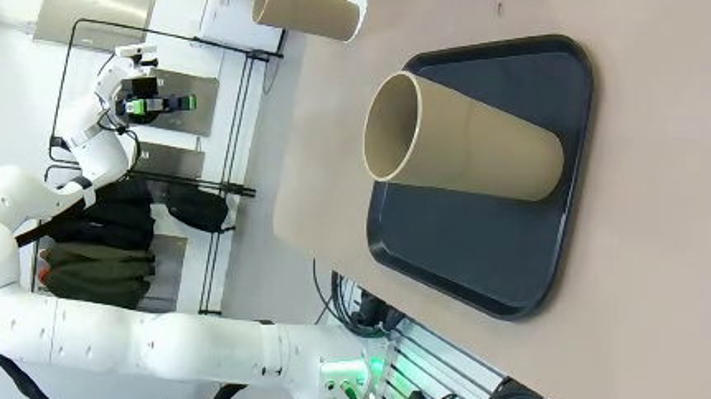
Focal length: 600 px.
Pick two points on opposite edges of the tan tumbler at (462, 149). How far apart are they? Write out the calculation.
True size ≈ 7.3 cm
Edge pixels: (457, 190), (470, 98)
Apparent size = √((470 - 457)² + (190 - 98)²) = 93 px
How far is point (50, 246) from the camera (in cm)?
383.2
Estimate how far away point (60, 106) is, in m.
3.841
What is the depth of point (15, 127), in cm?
376.1
